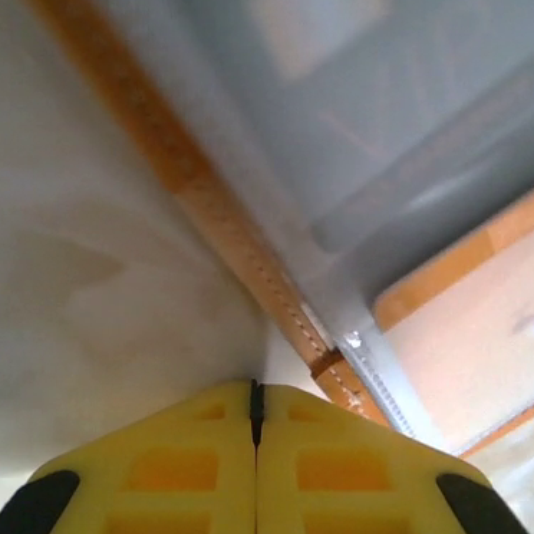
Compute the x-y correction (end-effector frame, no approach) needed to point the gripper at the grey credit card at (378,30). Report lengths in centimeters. 1.3 to the right, 6.2 up
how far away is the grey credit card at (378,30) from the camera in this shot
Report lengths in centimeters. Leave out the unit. 6.3
